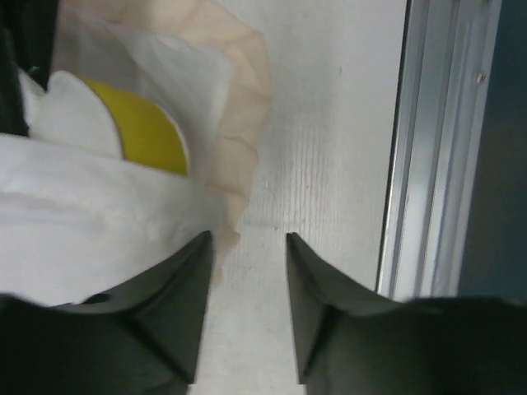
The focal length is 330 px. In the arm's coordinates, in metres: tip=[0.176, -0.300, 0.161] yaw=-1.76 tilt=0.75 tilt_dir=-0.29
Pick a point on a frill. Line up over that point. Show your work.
Frill: pixel (243, 123)
Going straight down, the gripper lands at: (243, 197)
Offset right in the image: about 0.000 m
Offset up in the image: about 0.066 m
Image right, in the arm's axes = (cos(yaw), sin(yaw)) = (cos(-1.76), sin(-1.76)) = (-0.188, -0.982)
Image up, in the arm's axes = (-sin(yaw), cos(yaw)) = (0.982, -0.188)
Move = offset right * image right + offset up * image up = 0.000 * (-0.188, -0.982) + 0.066 * (0.982, -0.188) = (0.065, -0.012) m
New position = tip + move = (0.176, -0.300) + (0.065, -0.012) = (0.241, -0.312) m
Length of the move = sqrt(0.065^2 + (-0.012)^2) = 0.066 m
Lined up before the move (within 0.02 m)? 0.066 >= 0.02, so no
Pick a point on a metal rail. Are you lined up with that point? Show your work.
Metal rail: pixel (436, 149)
Going straight down, the gripper lands at: (243, 197)
Offset right in the image: about 0.186 m
Offset up in the image: about 0.045 m
Image right, in the arm's axes = (cos(yaw), sin(yaw)) = (cos(-1.76), sin(-1.76)) = (-0.188, -0.982)
Image up, in the arm's axes = (-sin(yaw), cos(yaw)) = (0.982, -0.188)
Move = offset right * image right + offset up * image up = 0.186 * (-0.188, -0.982) + 0.045 * (0.982, -0.188) = (0.009, -0.191) m
New position = tip + move = (0.176, -0.300) + (0.009, -0.191) = (0.185, -0.491) m
Length of the move = sqrt(0.009^2 + (-0.191)^2) = 0.191 m
Lined up (within 0.02 m)? 0.191 >= 0.02, so no
